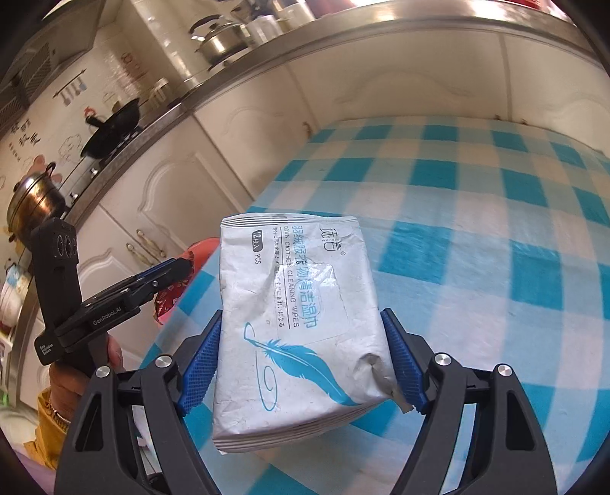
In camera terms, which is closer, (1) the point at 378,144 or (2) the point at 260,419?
(2) the point at 260,419

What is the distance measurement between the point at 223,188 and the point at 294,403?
0.831 meters

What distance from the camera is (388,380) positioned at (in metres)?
0.081

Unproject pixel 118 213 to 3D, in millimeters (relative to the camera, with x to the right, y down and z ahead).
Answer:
(-545, -112, 513)

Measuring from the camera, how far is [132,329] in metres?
0.591

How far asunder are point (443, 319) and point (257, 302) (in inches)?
4.86

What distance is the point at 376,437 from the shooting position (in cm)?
10.6

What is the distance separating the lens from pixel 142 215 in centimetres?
57.6

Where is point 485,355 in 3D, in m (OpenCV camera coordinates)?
(0.116, 0.066, 0.108)

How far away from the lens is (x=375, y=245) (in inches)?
7.95

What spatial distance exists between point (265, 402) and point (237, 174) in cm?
84.4

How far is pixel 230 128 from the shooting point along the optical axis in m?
0.611

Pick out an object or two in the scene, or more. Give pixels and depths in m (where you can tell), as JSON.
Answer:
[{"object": "white wipes packet", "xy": [301, 324], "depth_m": 0.099}, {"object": "bin", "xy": [202, 248], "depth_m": 0.487}, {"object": "wok", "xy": [111, 133]}]

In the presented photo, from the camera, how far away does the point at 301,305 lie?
105 mm

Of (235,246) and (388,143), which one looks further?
(388,143)

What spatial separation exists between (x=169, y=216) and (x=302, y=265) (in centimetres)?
70.0

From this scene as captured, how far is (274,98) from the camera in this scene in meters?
0.457

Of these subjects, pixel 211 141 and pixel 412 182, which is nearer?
pixel 412 182
